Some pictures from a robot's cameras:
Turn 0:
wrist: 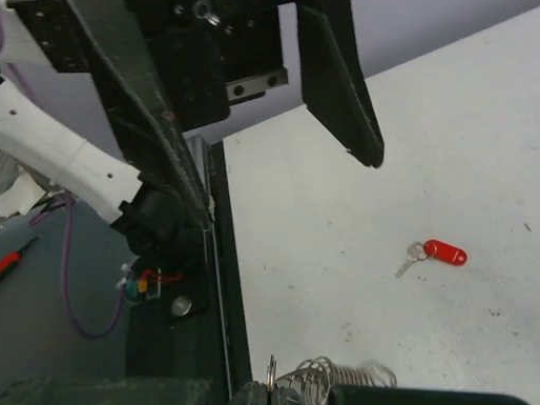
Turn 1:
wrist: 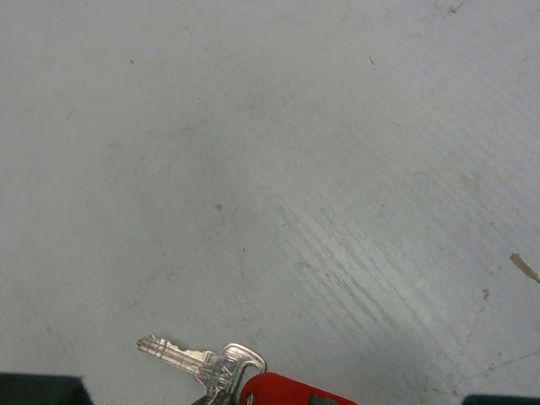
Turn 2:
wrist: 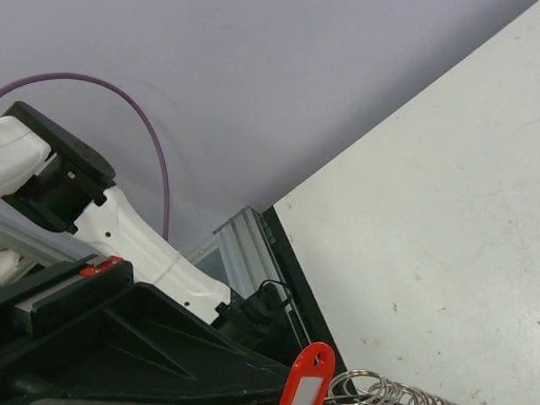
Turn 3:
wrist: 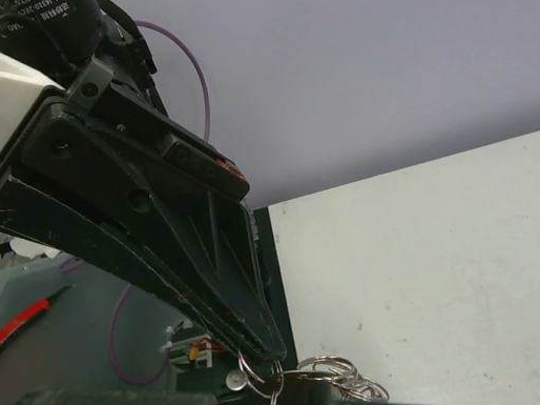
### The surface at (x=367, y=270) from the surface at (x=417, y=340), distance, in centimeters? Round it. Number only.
12

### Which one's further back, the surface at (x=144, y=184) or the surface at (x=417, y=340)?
surface at (x=417, y=340)

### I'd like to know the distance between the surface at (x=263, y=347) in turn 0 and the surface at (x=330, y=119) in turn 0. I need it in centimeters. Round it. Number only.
35

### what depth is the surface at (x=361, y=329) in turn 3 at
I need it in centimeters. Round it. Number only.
54

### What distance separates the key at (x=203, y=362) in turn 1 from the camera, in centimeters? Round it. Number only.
16

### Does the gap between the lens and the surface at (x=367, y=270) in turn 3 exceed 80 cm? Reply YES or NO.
NO.

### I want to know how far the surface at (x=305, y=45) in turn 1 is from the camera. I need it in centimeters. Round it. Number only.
19

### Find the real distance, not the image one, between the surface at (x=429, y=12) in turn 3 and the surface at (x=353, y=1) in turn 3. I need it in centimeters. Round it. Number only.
13

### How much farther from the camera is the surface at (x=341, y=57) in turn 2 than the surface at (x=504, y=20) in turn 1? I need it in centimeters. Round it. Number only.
40

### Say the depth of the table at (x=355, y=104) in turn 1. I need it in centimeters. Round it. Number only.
17

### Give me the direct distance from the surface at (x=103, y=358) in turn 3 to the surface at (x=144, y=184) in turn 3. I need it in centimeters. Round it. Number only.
53

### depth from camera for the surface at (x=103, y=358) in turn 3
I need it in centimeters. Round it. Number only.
58

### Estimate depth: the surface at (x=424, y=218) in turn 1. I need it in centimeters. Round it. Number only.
15

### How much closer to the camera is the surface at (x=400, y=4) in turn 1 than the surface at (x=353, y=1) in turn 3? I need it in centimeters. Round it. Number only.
42

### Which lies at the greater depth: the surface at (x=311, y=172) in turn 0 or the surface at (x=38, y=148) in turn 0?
surface at (x=311, y=172) in turn 0

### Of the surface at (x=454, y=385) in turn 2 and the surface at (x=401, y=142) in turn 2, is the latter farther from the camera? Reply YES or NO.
YES.

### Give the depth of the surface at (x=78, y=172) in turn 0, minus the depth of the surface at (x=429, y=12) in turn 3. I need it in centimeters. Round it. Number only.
-17

